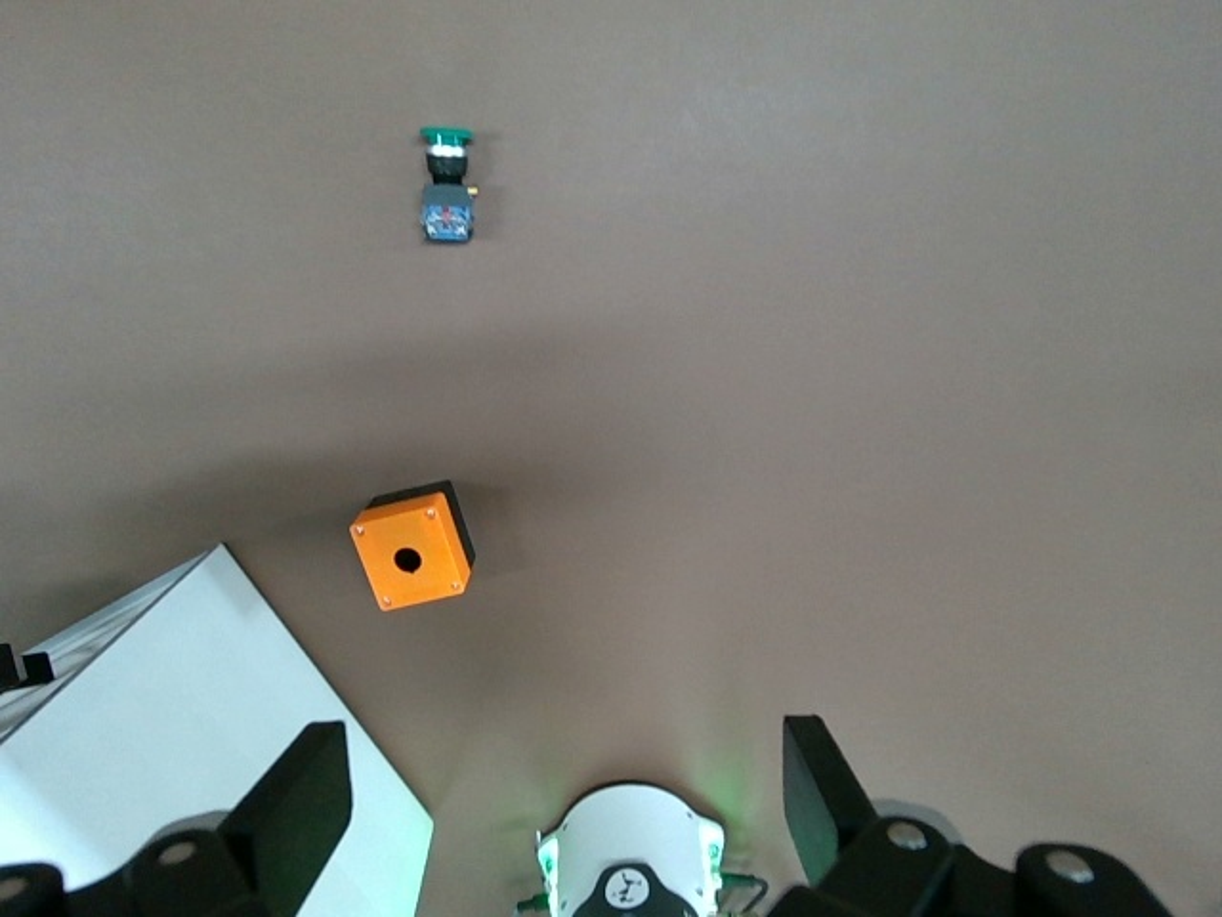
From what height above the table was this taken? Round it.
About 60 centimeters.

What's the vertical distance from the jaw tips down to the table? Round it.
About 46 centimeters.

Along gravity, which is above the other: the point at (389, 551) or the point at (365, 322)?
The point at (389, 551).

